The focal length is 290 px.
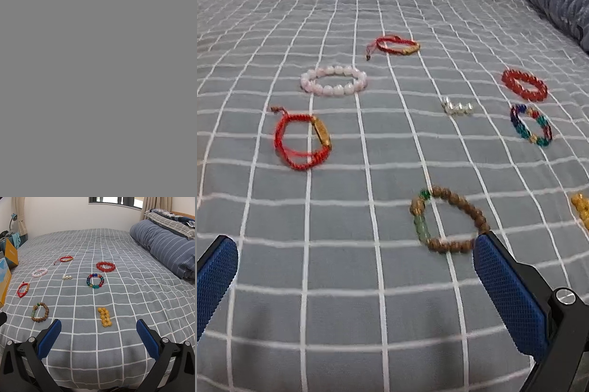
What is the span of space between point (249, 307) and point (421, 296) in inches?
4.37

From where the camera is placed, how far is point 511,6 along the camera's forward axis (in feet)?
2.456

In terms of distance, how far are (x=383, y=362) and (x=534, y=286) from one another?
0.370 ft

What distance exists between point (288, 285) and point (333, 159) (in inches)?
4.61

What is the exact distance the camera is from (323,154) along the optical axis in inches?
9.63

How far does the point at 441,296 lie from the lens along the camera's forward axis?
183mm

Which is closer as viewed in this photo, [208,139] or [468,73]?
[208,139]

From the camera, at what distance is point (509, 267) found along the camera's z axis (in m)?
0.093

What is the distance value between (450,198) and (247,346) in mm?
184

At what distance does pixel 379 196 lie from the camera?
0.756 feet

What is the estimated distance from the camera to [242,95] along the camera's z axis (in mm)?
284

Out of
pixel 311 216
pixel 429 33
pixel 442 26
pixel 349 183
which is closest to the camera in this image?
pixel 311 216

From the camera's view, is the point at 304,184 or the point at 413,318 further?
the point at 304,184

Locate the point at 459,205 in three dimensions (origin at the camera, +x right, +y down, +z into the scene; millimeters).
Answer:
(54, 8, 231)

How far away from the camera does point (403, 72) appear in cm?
35.6

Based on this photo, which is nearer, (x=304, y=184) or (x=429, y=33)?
(x=304, y=184)

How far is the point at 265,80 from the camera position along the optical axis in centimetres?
30.9

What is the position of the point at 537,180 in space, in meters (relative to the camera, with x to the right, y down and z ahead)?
(0.145, -0.011, 0.266)

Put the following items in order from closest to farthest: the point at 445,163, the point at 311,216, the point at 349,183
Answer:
the point at 311,216 → the point at 349,183 → the point at 445,163

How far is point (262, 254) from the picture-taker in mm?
185

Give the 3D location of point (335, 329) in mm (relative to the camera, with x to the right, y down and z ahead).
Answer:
(-33, 83, 163)

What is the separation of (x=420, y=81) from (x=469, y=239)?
0.220 meters

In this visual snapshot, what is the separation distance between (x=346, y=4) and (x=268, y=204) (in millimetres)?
556
